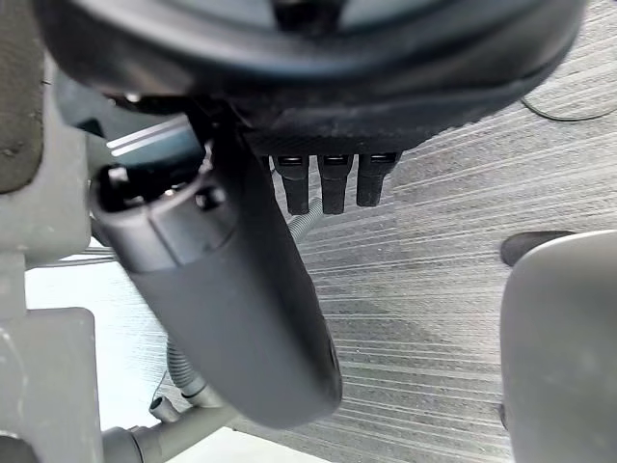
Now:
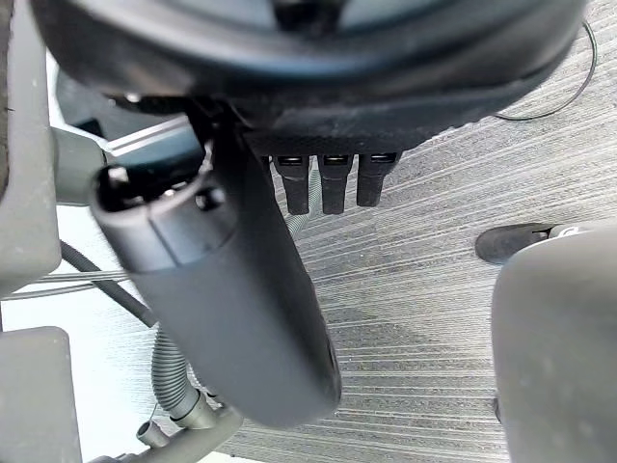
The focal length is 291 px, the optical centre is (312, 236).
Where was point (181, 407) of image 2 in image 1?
[193, 385]
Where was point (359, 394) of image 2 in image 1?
[363, 385]
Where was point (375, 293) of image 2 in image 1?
[389, 288]
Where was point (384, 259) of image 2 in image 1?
[402, 255]
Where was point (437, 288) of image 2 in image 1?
[454, 289]
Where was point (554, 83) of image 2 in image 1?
[606, 84]
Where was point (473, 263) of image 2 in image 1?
[496, 267]
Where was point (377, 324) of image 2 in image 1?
[388, 319]
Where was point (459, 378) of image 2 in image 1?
[467, 380]
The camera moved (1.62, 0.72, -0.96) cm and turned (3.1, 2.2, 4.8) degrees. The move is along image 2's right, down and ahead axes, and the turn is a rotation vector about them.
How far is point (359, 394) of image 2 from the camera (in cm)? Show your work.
Same point in image 1: (363, 385)
Lens distortion: small
With the camera's turn undone = (363, 385) rotated by (-3.1, -2.2, -4.8) degrees = (366, 400)
Parallax in x = 366 - 359 = 7 px, too small to triangulate
Estimated depth ≈ 68.6 cm
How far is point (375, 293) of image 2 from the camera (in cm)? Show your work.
Same point in image 1: (389, 288)
Lens distortion: small
With the camera's turn undone = (389, 288) rotated by (-3.1, -2.2, -4.8) degrees = (383, 298)
Parallax in x = 383 - 375 = 8 px, too small to triangulate
Estimated depth ≈ 66.6 cm
